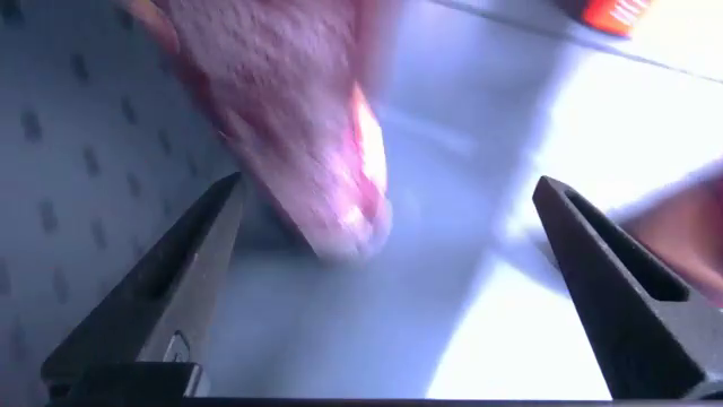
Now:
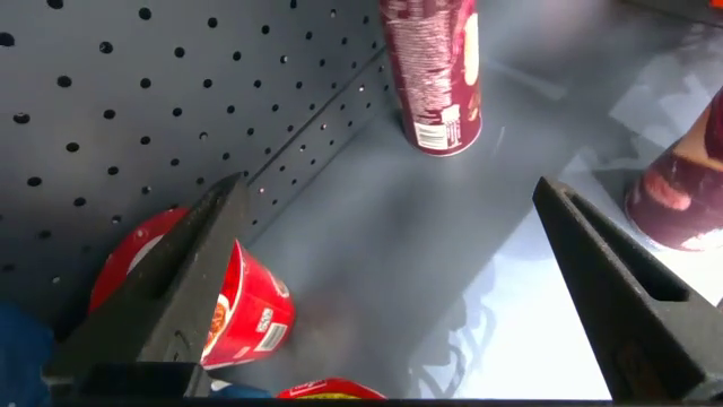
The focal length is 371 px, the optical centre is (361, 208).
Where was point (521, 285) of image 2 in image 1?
out of view
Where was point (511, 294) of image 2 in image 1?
out of view
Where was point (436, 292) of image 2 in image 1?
out of view
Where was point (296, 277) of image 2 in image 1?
out of view
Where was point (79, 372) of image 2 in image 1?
on the gripper
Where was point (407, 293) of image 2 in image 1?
out of view
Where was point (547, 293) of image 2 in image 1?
out of view
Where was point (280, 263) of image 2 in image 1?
out of view
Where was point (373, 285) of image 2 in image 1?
out of view
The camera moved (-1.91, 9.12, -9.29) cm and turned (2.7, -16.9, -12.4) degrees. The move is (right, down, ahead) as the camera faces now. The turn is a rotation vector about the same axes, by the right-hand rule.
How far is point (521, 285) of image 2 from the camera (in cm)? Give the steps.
Match in image 1: out of view, so can't triangulate
Estimated depth: about 26.2 cm
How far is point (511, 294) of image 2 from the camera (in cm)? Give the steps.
Match in image 1: out of view, so can't triangulate
Estimated depth: about 26.1 cm
